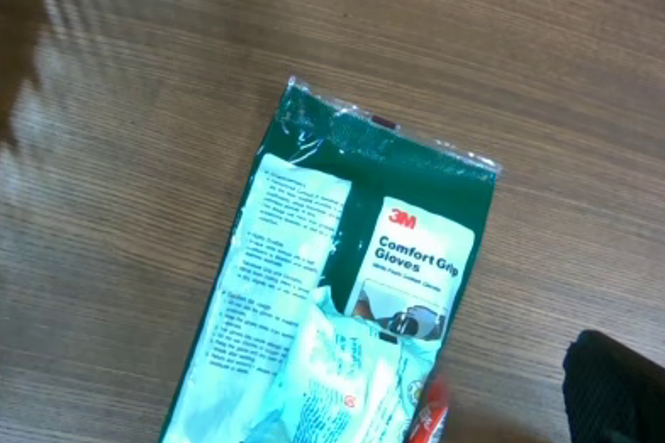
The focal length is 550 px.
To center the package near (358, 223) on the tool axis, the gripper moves 1.7 in right and 3.4 in down.
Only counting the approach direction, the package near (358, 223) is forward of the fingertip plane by 7.3 in.
